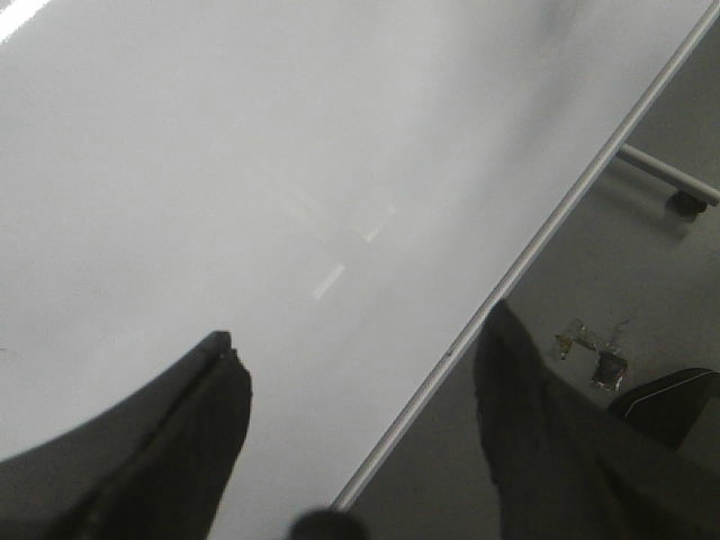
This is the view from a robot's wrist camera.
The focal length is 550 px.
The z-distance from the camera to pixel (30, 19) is 25.0 centimeters.
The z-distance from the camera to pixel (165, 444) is 7.7 centimeters.
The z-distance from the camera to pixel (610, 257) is 117.9 centimeters.
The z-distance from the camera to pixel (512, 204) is 45.3 centimeters.
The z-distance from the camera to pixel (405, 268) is 40.7 centimeters.
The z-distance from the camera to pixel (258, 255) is 34.2 centimeters.
